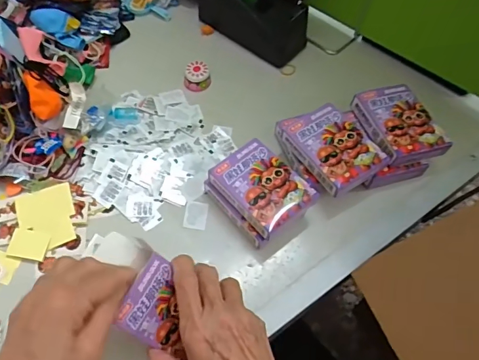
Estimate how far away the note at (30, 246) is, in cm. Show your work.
Opposite edges: (9, 241), (47, 249)
True size ≈ 4.0 cm
Apparent size = sqrt((47 - 9)^2 + (249 - 241)^2) = 39 px
Focal length ≈ 420 px
Depth = focal length * true size / apparent size = 420 * 4.0 / 39 = 43.1 cm
